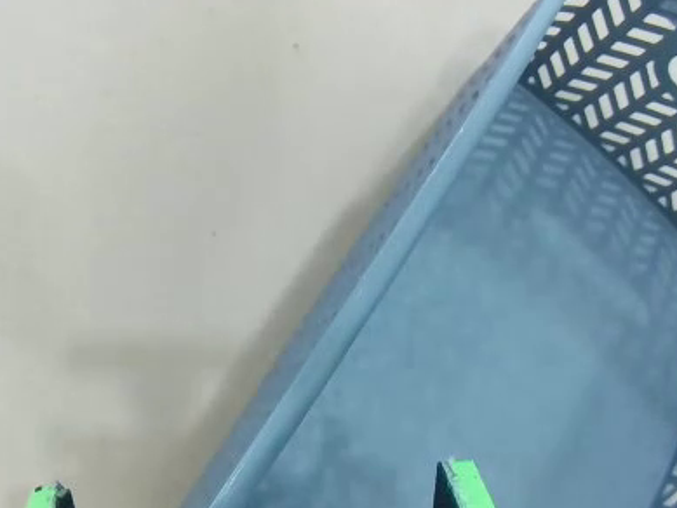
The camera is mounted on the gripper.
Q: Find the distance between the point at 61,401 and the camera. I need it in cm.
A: 22.2 centimeters
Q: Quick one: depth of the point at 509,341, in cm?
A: 27.6 centimeters
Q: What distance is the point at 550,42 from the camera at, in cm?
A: 27.7 centimeters
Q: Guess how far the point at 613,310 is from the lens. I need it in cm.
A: 29.6 centimeters
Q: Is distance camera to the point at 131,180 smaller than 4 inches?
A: no
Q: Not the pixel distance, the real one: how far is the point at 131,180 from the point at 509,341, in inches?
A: 7.0 inches
